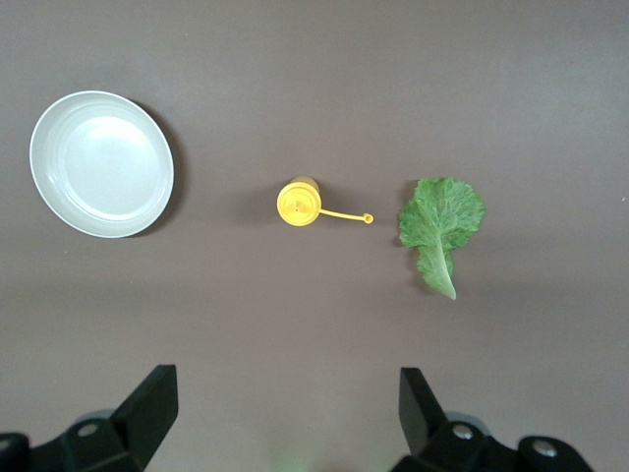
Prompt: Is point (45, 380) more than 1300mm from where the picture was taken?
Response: No

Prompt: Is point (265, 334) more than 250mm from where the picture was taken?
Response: Yes

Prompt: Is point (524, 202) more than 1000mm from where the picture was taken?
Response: No

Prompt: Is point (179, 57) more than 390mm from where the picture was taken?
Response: Yes

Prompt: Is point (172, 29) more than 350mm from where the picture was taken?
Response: Yes

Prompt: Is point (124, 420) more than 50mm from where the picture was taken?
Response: Yes

